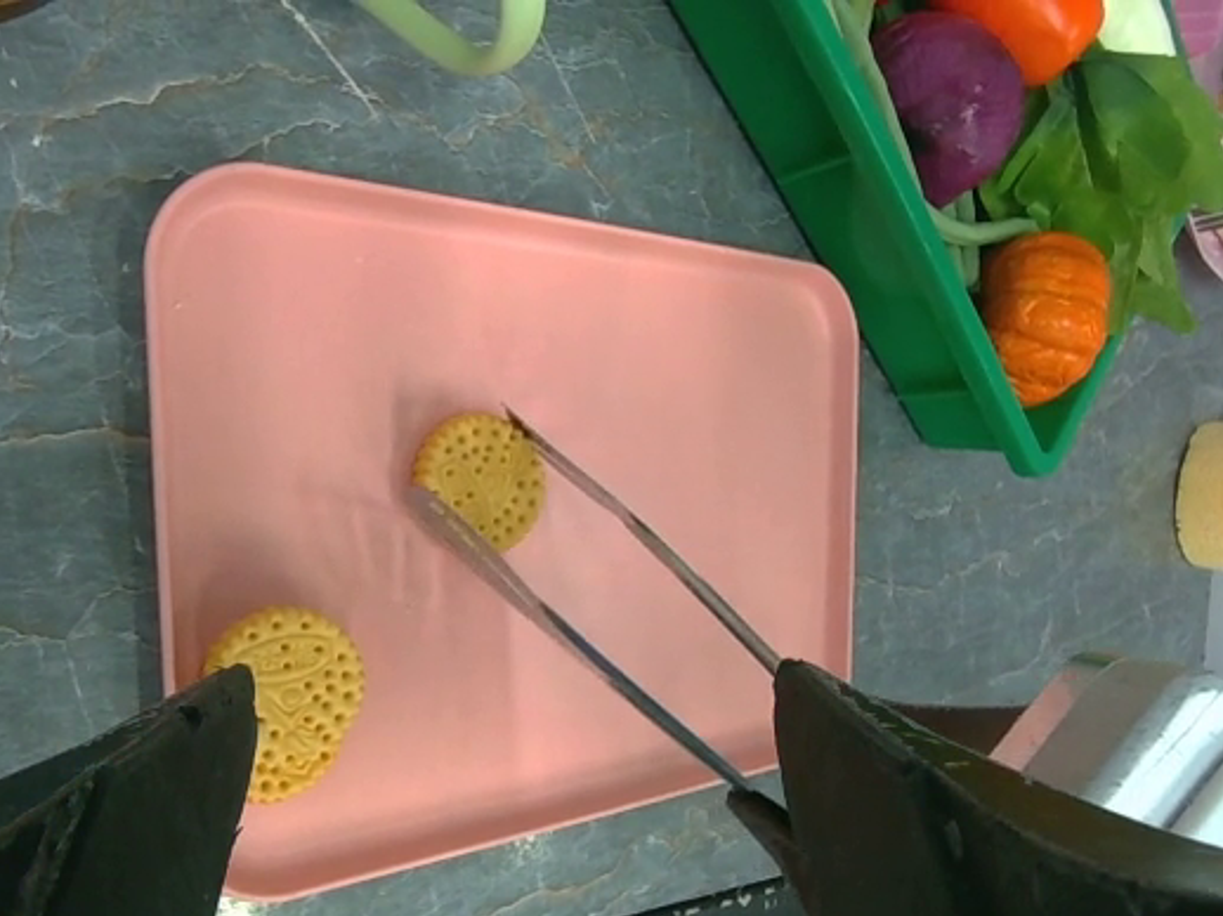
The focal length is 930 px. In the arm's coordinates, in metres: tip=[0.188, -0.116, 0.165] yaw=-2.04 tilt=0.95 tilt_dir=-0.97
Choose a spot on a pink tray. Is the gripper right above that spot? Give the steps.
Pink tray: at (329, 317)
Where the gripper would land: (228, 604)
Offset right in the picture ~ 0.033 m
Offset up in the picture ~ 0.089 m
Picture right, in the arm's axes = (cos(yaw), sin(yaw)) = (cos(-2.04), sin(-2.04)) = (-0.452, -0.892)
Picture up, in the arm's axes = (-sin(yaw), cos(yaw)) = (0.892, -0.452)
Move = offset right * picture right + offset up * picture up = 0.033 * (-0.452, -0.892) + 0.089 * (0.892, -0.452) = (0.064, -0.070) m
Goal = tip + move = (0.188, -0.116) + (0.064, -0.070) = (0.252, -0.186) m
Length of the move = sqrt(0.064**2 + (-0.070)**2) = 0.095 m
Lined up (within 0.02 m)? 0.095 >= 0.02, so no
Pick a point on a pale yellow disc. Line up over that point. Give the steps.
Pale yellow disc: at (303, 659)
Where the gripper would land: (228, 604)
Offset right in the picture ~ 0.016 m
Offset up in the picture ~ -0.016 m
Picture right, in the arm's axes = (cos(yaw), sin(yaw)) = (cos(-2.04), sin(-2.04)) = (-0.452, -0.892)
Picture up, in the arm's axes = (-sin(yaw), cos(yaw)) = (0.892, -0.452)
Move = offset right * picture right + offset up * picture up = 0.016 * (-0.452, -0.892) + (-0.016) * (0.892, -0.452) = (-0.022, -0.007) m
Goal = tip + move = (0.188, -0.116) + (-0.022, -0.007) = (0.166, -0.123) m
Length of the move = sqrt((-0.022)**2 + (-0.007)**2) = 0.023 m
Lined up already (within 0.02 m)? 0.023 >= 0.02, so no
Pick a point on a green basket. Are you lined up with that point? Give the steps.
Green basket: at (780, 64)
Where the gripper would land: (228, 604)
Offset right in the picture ~ 0.200 m
Offset up in the picture ~ 0.194 m
Picture right, in the arm's axes = (cos(yaw), sin(yaw)) = (cos(-2.04), sin(-2.04)) = (-0.452, -0.892)
Picture up, in the arm's axes = (-sin(yaw), cos(yaw)) = (0.892, -0.452)
Move = offset right * picture right + offset up * picture up = 0.200 * (-0.452, -0.892) + 0.194 * (0.892, -0.452) = (0.083, -0.266) m
Goal = tip + move = (0.188, -0.116) + (0.083, -0.266) = (0.271, -0.382) m
Length of the move = sqrt(0.083**2 + (-0.266)**2) = 0.279 m
Lined up (within 0.02 m)? 0.279 >= 0.02, so no
